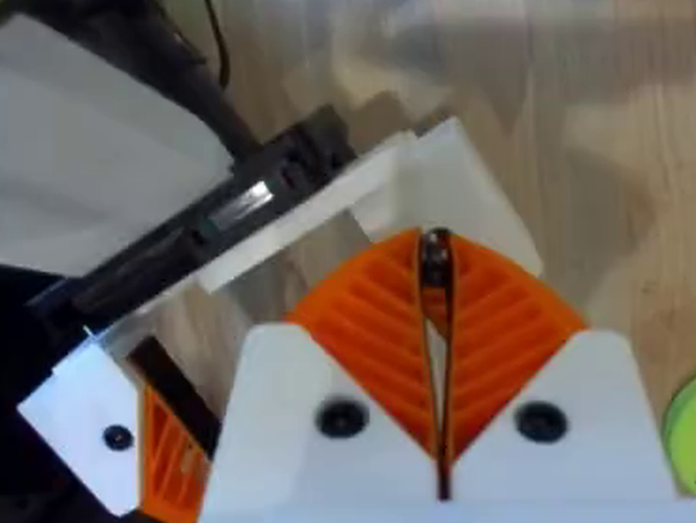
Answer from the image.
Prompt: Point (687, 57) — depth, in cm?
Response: ~33.6 centimetres

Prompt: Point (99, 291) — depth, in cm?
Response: ~21.5 centimetres

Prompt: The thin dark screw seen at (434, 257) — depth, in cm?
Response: ~18.4 centimetres

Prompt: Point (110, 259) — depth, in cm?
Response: ~20.5 centimetres

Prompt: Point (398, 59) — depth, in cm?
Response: ~36.4 centimetres

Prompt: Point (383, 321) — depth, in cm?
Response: ~16.9 centimetres

